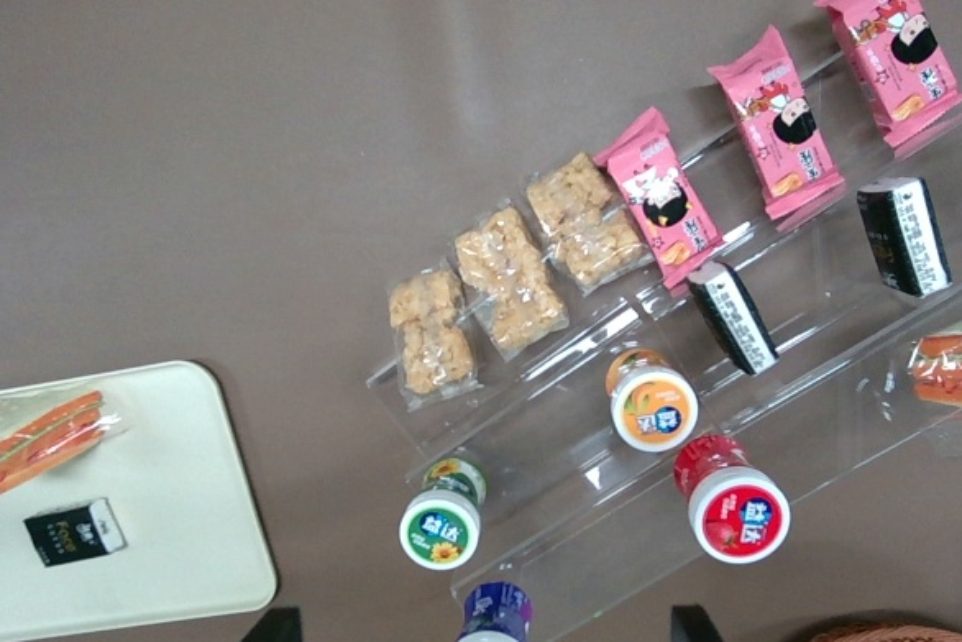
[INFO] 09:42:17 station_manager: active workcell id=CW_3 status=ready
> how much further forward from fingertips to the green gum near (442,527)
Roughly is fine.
27cm.
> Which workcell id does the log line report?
The log line reports the workcell id CW_3.
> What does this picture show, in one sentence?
It shows a clear tiered rack of packaged snacks and small tubs on a grey-brown surface, next to a white tray holding two items.
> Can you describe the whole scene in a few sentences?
Packaged snacks and small tubs with colourful labels are arranged on a clear tiered plastic rack on a grey-brown surface. Pink packets and clear-wrapped crumbly snacks sit along the top, with small black boxes and the tubs lower down. To the left, a white tray holds a wrapped sandwich-like item and a small black box.
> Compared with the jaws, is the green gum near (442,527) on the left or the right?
Left.
